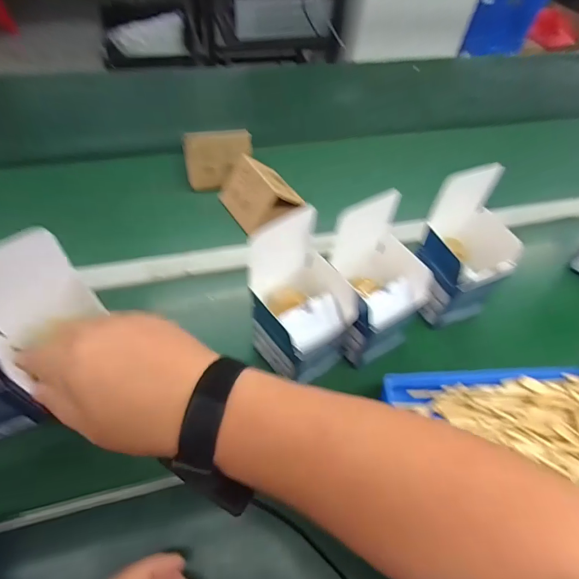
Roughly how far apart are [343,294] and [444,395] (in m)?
0.165

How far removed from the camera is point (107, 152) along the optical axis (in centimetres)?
114.7

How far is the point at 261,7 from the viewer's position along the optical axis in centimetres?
176.2

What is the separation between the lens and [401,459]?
0.211m

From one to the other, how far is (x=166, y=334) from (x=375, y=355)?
0.281 metres

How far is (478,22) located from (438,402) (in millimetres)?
2236

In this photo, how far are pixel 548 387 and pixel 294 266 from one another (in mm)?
306

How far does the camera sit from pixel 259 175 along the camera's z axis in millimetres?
559

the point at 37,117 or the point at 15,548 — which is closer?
the point at 15,548

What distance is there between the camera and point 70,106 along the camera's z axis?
1.046 metres

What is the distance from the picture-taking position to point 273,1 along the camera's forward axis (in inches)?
68.50

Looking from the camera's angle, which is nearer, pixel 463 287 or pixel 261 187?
pixel 463 287

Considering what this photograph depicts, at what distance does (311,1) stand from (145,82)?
3.470ft

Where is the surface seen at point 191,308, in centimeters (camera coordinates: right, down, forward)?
(-14.6, 2.9, 56.6)

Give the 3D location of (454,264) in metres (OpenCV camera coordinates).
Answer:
(0.182, -0.027, 0.418)

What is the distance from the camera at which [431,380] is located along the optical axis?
0.426 meters

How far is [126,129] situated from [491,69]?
1.041m

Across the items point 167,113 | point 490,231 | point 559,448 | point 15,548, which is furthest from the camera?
point 167,113

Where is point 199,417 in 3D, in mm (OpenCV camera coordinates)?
(-53, 75, 221)

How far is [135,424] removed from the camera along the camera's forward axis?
224 mm

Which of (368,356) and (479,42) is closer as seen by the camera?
(368,356)

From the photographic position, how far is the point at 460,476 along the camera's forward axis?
0.657 ft

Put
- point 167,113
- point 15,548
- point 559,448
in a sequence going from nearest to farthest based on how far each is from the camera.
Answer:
point 15,548, point 559,448, point 167,113
